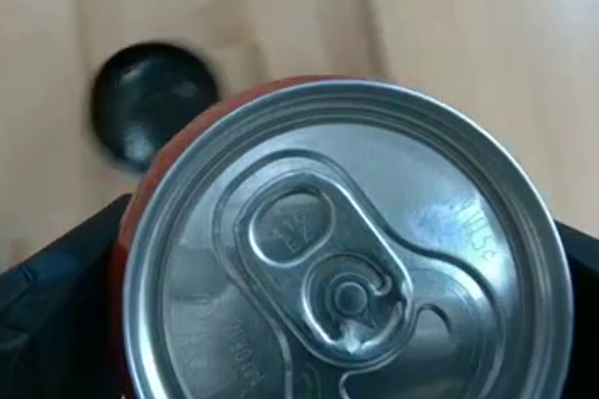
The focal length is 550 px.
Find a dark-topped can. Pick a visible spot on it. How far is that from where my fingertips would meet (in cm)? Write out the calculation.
Where the fingertips would meet: pixel (329, 224), depth ≈ 10.9 cm
Dark-topped can: pixel (345, 303), depth ≈ 6.3 cm
Ahead = object depth − fingertip depth = 6.3 − 10.9 = -4.6 cm
Right of the fingertips ≈ -0.3 cm
Down from the fingertips ≈ 0.1 cm
Distance = √(ahead² + right² + down²) = √((-4.6)² + (-0.3)² + 0.1²) = 4.6 cm
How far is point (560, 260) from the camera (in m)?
0.068
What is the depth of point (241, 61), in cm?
38.7
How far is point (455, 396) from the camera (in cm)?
6.3
